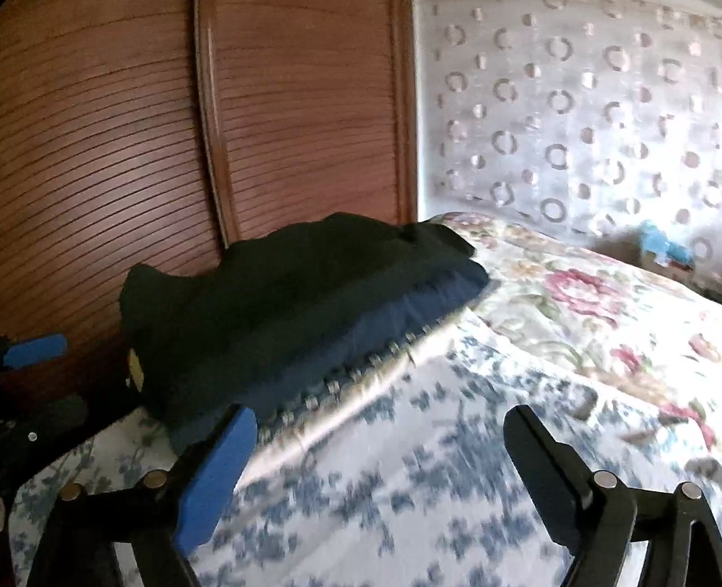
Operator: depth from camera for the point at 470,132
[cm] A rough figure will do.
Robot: 173
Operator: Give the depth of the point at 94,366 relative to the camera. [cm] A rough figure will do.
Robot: 67
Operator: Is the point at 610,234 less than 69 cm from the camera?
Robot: Nope.
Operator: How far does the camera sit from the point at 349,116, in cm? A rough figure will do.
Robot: 107
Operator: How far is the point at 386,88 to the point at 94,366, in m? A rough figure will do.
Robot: 1.33
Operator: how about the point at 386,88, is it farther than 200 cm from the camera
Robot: Nope.
